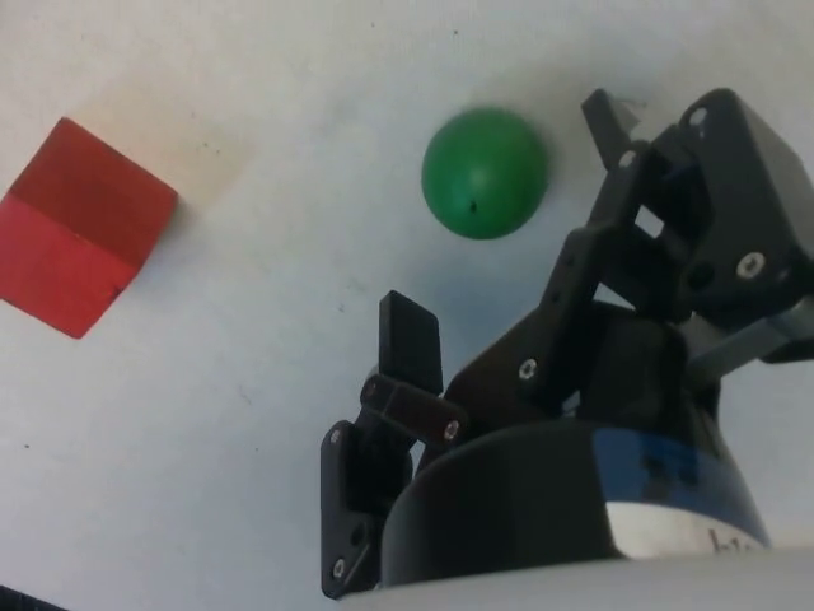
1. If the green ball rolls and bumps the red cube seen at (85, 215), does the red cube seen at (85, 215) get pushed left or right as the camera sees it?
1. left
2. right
1.
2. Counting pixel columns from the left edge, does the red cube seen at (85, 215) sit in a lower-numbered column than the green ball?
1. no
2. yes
2.
